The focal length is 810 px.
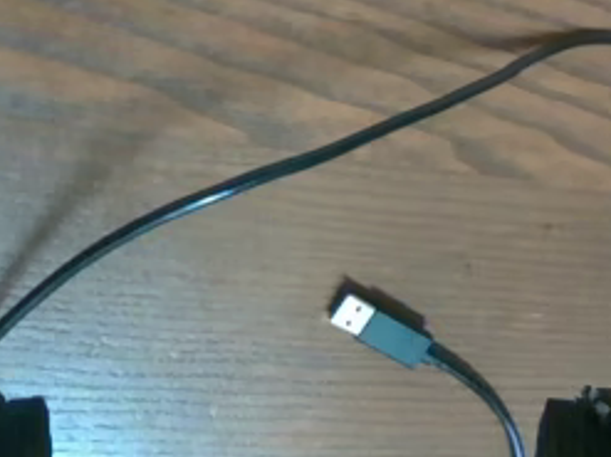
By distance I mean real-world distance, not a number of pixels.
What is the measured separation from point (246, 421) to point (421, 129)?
4.76 inches

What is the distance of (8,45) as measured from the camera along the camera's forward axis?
0.24 m

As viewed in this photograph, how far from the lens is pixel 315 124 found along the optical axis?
10.92 inches

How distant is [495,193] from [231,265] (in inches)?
4.22

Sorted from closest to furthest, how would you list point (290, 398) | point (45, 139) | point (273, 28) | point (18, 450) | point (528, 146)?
point (18, 450)
point (45, 139)
point (273, 28)
point (290, 398)
point (528, 146)

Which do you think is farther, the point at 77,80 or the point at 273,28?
the point at 273,28

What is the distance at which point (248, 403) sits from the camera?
286 millimetres

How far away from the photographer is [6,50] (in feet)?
0.78

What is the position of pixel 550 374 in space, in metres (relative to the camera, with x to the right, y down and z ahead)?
(0.099, 0.058, 0.333)

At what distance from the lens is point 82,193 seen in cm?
25.2

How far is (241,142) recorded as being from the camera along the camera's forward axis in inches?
10.57

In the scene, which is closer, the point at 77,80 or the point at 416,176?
the point at 77,80

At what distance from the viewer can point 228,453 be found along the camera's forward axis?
0.938 ft

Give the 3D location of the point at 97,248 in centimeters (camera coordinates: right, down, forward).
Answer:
(-6.6, 0.6, 25.6)

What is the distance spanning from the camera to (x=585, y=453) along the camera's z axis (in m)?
0.10

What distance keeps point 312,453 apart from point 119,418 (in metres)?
0.07

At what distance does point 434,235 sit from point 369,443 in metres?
0.08

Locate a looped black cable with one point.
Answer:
[241, 184]
